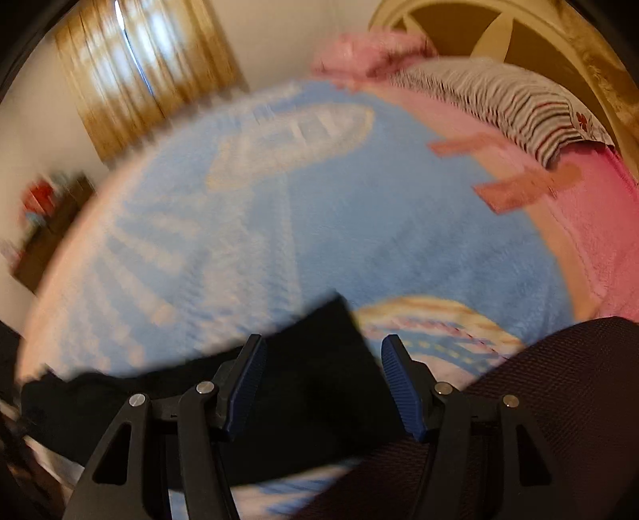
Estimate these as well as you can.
point-to-point distance the pants at (312, 360)–pixel (232, 77): 219.7 cm.
Distance (pixel (309, 435), pixel (202, 124)): 119.4 cm.
direct distance pixel (297, 177)–pixel (201, 327): 23.3 cm.
line length pixel (453, 314) to pixel (171, 163): 80.7 cm.
z offset pixel (297, 177) from the pants at (312, 360): 15.1 cm.
pixel (202, 124) depth (from camera): 85.9 cm.
pixel (171, 163) or pixel (309, 435) farther away: Pixel (171, 163).
